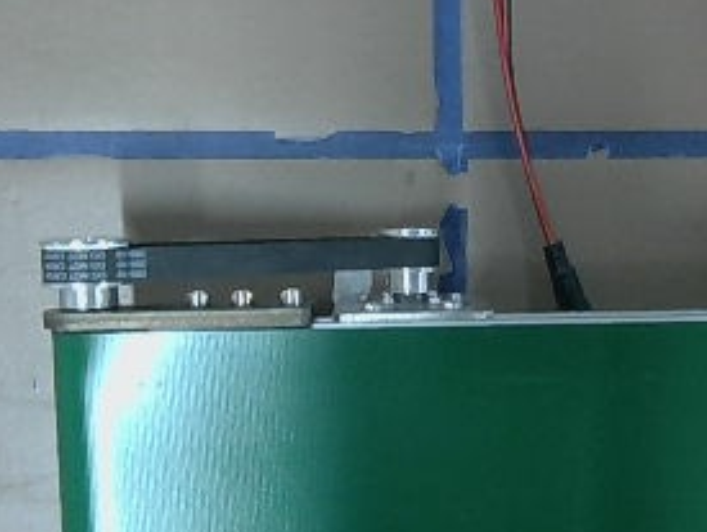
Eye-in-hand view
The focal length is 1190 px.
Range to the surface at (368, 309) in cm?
37.1 cm
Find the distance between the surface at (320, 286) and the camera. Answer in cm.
38.4 cm
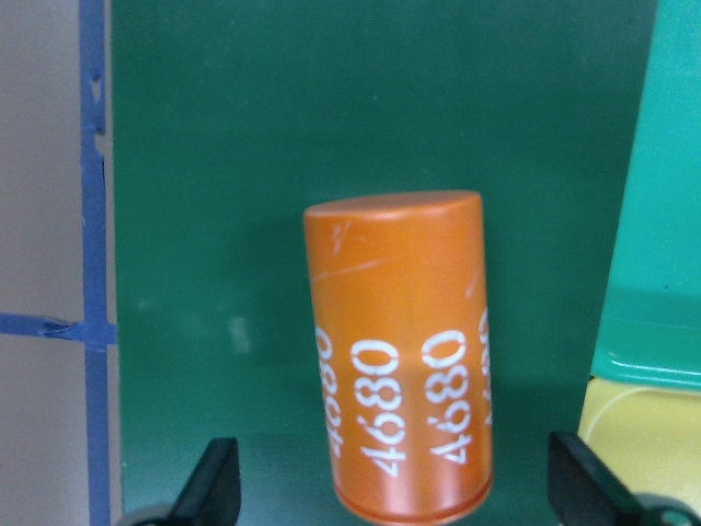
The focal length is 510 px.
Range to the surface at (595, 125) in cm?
14.6 cm
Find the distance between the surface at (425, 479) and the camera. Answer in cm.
12.7 cm
